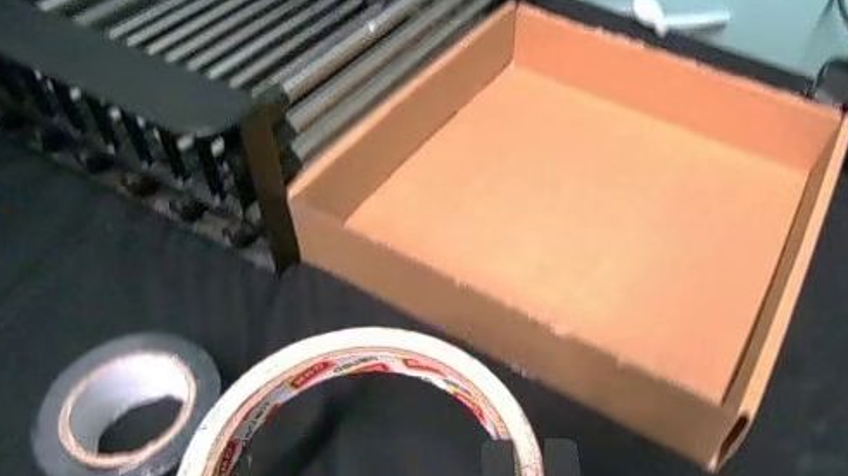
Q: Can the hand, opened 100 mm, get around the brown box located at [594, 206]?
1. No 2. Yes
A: 1
